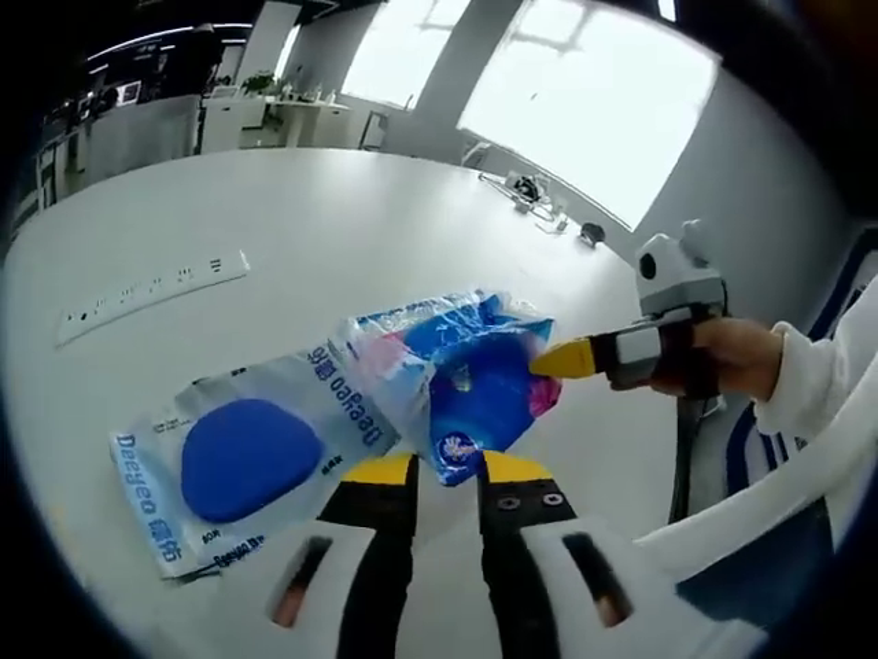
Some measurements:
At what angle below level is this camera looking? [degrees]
39
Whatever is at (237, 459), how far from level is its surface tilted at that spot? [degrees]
3
